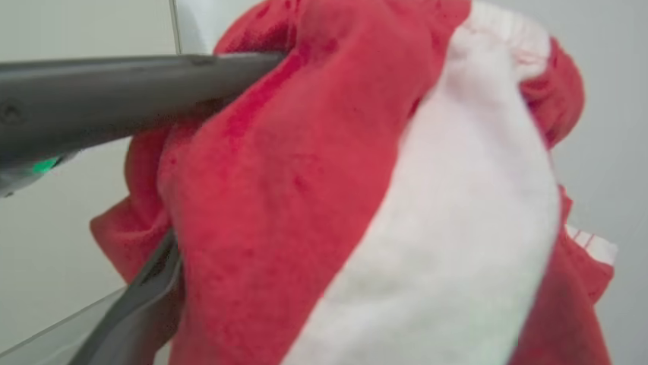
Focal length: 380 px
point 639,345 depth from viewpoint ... 60.6 centimetres
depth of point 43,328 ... 57.7 centimetres
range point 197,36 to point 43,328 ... 74.4 centimetres
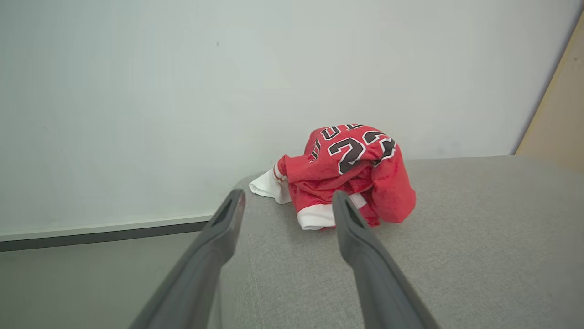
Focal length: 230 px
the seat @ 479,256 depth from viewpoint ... 27.4 centimetres
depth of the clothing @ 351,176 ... 27.0 centimetres
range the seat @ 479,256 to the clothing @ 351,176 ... 19.7 centimetres
